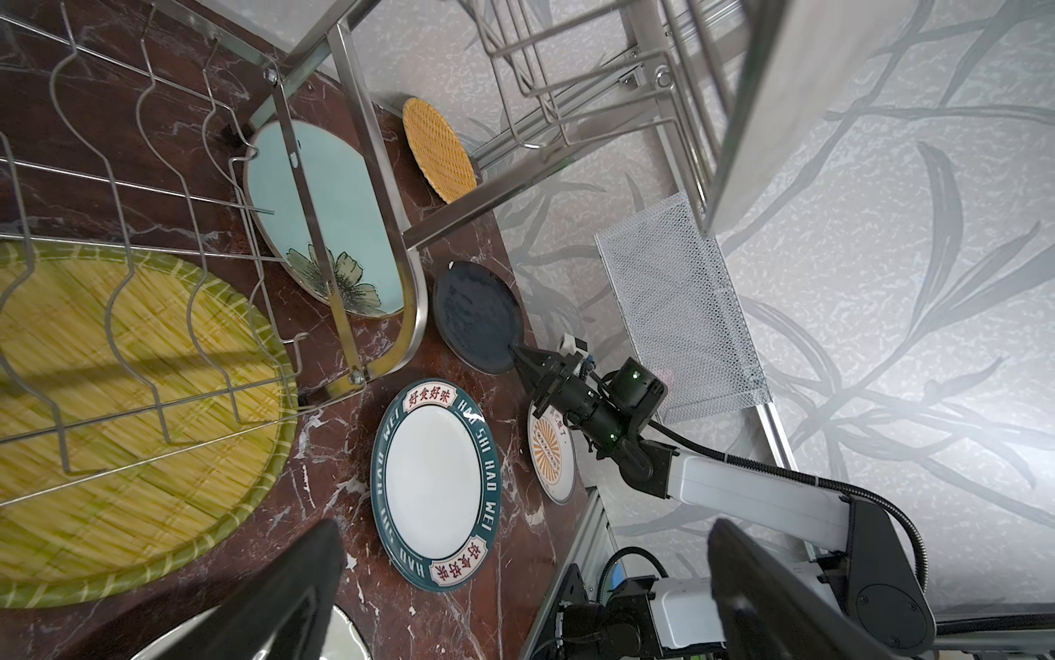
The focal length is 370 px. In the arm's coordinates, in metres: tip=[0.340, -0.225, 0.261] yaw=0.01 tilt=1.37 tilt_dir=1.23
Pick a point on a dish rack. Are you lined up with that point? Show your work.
Dish rack: at (676, 67)
Going straight down, the gripper lands at: (109, 611)
Error right in the picture ≈ -0.004 m
Error up in the picture ≈ 0.170 m
Picture right, in the arm's axes = (cos(yaw), sin(yaw)) = (cos(0.01), sin(0.01)) = (1.000, 0.010)
Picture up, in the arm's axes = (-sin(yaw), cos(yaw)) = (-0.010, 1.000)
Move = error right * picture right + error up * picture up = -0.004 * (1.000, 0.010) + 0.170 * (-0.010, 1.000) = (-0.006, 0.170) m
Target = tip + move = (0.340, -0.225) + (-0.006, 0.170) = (0.334, -0.055) m
Distance to move = sqrt((-0.006)^2 + 0.170^2) = 0.170 m
Lined up (within 0.02 m)? 0.170 >= 0.02, so no
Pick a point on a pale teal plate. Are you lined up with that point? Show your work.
Pale teal plate: at (335, 166)
Going straight down, the gripper lands at: (109, 611)
Error right in the picture ≈ -0.022 m (measured parallel to the ground, though from here the point appears right of the landing spot)
Error up in the picture ≈ 0.375 m
Picture right, in the arm's axes = (cos(yaw), sin(yaw)) = (cos(0.01), sin(0.01)) = (1.000, 0.010)
Picture up, in the arm's axes = (-sin(yaw), cos(yaw)) = (-0.010, 1.000)
Move = error right * picture right + error up * picture up = -0.022 * (1.000, 0.010) + 0.375 * (-0.010, 1.000) = (-0.026, 0.375) m
Target = tip + move = (0.340, -0.225) + (-0.026, 0.375) = (0.314, 0.150) m
Distance to move = sqrt((-0.026)^2 + 0.375^2) = 0.376 m
Lined up (within 0.02 m)? 0.376 >= 0.02, so no
